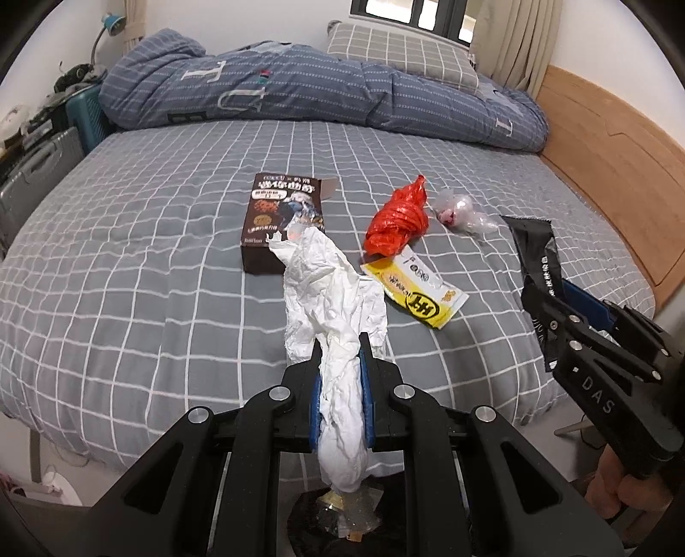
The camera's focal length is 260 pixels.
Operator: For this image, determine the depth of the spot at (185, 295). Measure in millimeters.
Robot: 241 mm.
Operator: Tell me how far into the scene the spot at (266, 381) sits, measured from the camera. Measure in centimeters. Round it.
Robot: 21 cm.
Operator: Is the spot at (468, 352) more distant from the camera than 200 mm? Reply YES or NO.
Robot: YES.
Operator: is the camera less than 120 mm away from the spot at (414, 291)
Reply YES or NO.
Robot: NO.
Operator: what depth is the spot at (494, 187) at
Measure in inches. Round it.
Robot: 23 in.
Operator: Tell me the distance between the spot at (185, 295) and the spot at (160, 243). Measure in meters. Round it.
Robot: 0.12 m.
